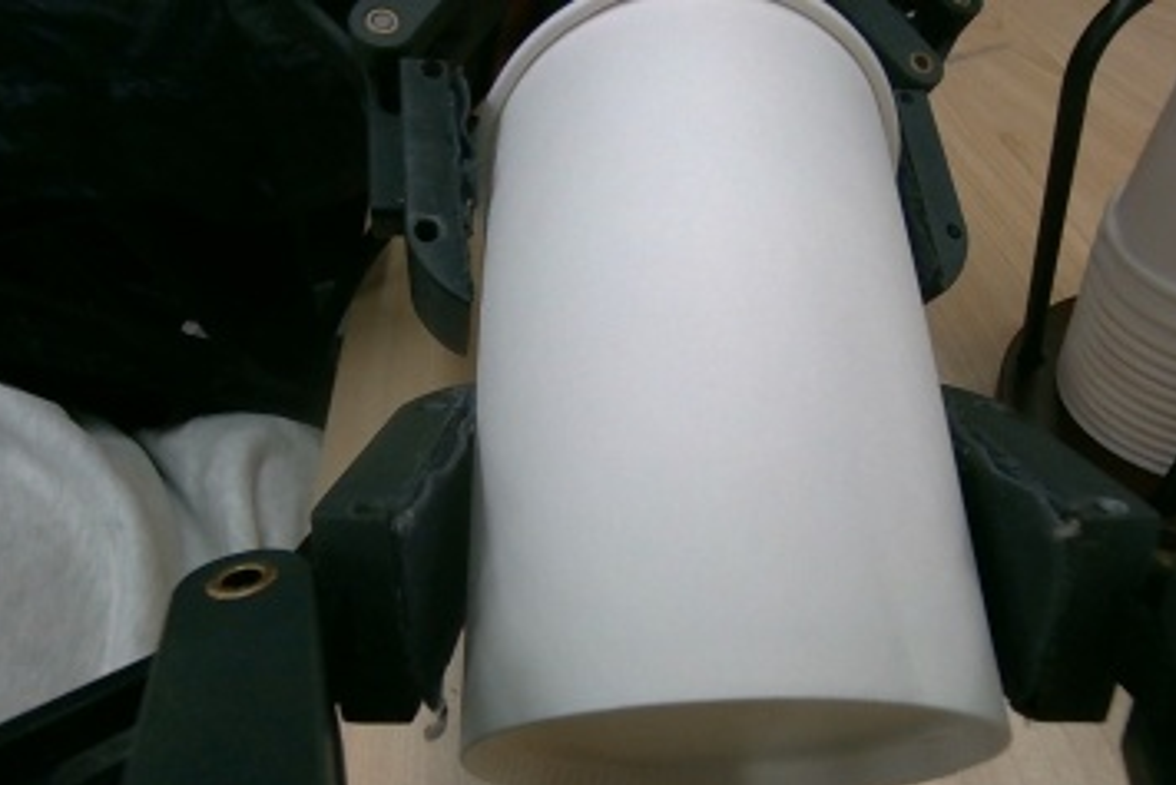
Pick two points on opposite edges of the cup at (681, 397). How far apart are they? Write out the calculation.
Actual size ≈ 5.2 cm
Opposite edges: (478, 397), (942, 397)
Apparent size = 942 − 478 = 464 px
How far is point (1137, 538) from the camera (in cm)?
6.3
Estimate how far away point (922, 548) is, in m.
0.068
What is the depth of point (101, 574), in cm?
22.4
